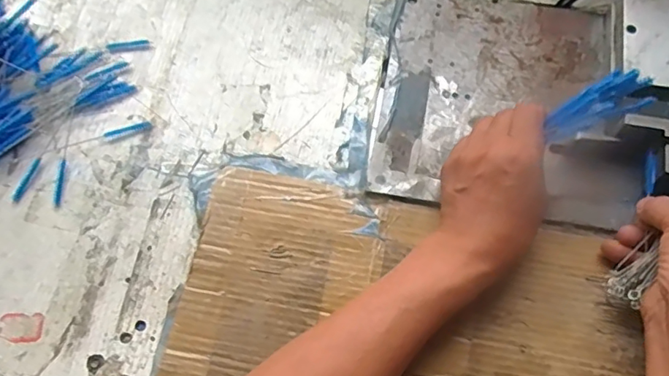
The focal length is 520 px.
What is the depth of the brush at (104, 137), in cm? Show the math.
Opposite edges: (63, 144), (152, 126)
True size parallel to the image plane: about 8.4 cm
Size in the image = sqrt((152 - 63)^2 + (144 - 126)^2) = 91 px
Distance = focal length * true size / size in the image = 520 * 8.4 / 91 = 48.0 cm
